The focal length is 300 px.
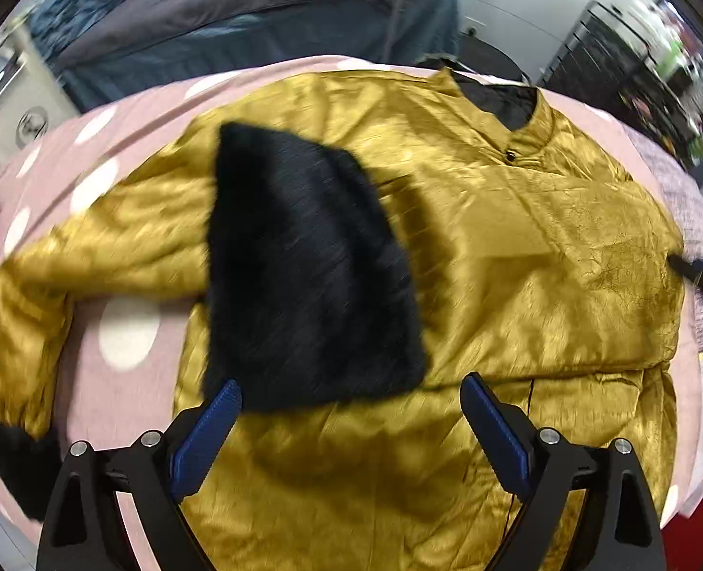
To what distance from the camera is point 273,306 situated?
140 millimetres

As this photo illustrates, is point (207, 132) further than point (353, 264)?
Yes

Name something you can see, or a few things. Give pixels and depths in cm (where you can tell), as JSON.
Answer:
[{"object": "pink dotted cover", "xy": [126, 379], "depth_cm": 18.1}, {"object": "shiny gold jacket", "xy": [519, 258], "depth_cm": 17.9}, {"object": "black cuff", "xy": [20, 460]}]

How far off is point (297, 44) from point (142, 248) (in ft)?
2.376

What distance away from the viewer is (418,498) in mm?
158

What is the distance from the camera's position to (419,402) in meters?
0.175

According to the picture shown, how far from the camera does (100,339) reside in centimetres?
18.7

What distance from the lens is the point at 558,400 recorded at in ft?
0.531

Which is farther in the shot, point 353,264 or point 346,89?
point 346,89

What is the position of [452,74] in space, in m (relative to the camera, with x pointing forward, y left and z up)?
(0.280, -0.124, 0.262)

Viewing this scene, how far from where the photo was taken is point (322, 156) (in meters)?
0.163

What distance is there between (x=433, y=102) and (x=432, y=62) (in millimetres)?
679

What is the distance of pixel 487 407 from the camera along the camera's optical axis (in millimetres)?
89

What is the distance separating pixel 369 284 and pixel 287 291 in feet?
0.133

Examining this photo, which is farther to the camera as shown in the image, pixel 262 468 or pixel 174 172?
pixel 174 172

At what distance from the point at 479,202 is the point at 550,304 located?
89 millimetres

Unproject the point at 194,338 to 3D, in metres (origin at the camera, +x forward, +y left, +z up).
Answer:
(0.188, 0.112, -0.037)

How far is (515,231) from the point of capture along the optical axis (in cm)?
18.3
